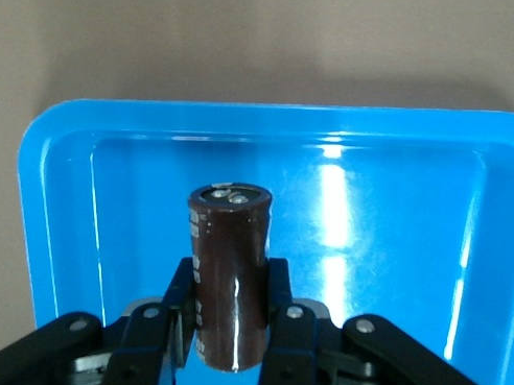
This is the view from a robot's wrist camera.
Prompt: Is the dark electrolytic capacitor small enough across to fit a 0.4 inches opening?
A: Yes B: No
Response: B

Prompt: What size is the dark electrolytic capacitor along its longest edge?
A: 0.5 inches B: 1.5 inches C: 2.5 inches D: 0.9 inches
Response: C

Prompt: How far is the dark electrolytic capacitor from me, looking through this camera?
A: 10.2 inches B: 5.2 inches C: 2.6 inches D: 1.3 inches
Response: B

